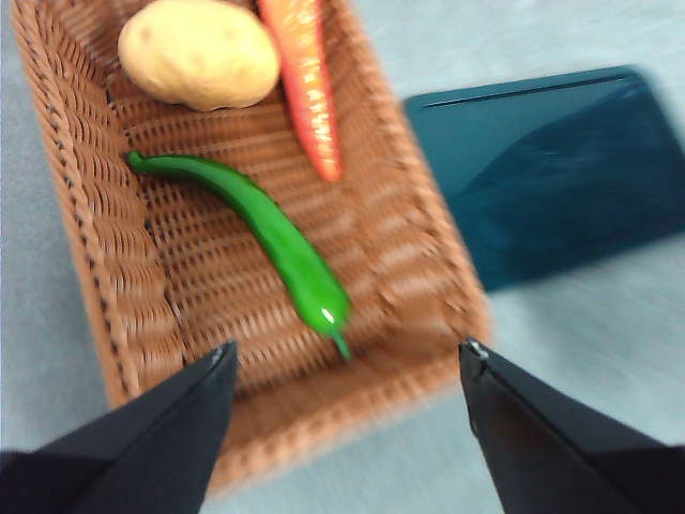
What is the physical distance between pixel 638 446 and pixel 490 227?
11.94 inches

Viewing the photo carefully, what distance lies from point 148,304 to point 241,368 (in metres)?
0.064

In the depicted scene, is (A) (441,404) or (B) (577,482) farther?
(A) (441,404)

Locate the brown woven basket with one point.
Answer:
(429,311)

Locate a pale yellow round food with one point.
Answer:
[198,51]

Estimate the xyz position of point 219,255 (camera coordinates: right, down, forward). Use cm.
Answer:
(-8.1, -0.1, 30.3)

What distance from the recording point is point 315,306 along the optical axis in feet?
0.904

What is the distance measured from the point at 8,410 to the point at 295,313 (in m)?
0.163

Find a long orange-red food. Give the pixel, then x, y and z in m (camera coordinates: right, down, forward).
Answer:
[306,79], at (-0.028, -0.114, 0.312)

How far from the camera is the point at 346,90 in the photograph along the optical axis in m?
0.321

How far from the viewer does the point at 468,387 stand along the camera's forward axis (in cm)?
12.4

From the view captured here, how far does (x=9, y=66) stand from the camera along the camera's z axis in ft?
1.035

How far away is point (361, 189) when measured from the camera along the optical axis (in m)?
0.323

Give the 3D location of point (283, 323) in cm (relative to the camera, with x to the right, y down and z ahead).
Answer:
(-4.2, 4.1, 30.0)

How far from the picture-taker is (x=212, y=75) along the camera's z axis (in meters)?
0.287

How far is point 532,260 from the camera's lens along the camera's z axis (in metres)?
0.367

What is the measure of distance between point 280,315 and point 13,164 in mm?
188

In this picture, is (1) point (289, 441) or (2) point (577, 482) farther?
(1) point (289, 441)

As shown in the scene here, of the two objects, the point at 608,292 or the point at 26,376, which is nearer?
the point at 26,376

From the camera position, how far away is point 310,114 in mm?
316
